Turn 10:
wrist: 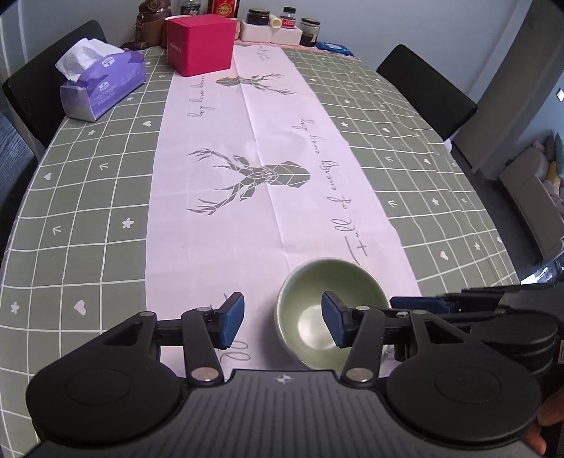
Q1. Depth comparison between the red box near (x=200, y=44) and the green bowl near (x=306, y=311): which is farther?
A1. red box

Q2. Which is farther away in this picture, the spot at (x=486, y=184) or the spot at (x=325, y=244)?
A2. spot at (x=486, y=184)

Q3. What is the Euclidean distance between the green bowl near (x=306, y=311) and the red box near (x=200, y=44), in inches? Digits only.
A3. 20.8

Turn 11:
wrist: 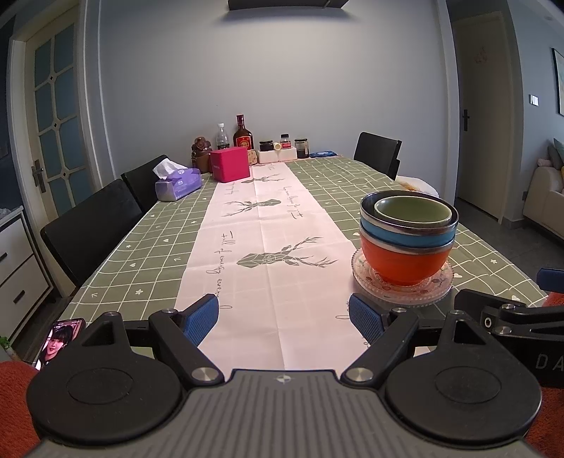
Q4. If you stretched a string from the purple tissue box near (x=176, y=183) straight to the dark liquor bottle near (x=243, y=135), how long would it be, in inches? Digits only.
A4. 21.7

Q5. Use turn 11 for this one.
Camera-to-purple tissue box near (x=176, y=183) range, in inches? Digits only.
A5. 33.3

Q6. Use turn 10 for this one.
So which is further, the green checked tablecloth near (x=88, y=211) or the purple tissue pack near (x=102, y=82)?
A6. purple tissue pack

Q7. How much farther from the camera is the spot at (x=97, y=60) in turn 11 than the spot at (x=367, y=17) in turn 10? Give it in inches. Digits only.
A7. 10.8

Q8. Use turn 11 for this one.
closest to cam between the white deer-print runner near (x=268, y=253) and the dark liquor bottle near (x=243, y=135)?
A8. white deer-print runner

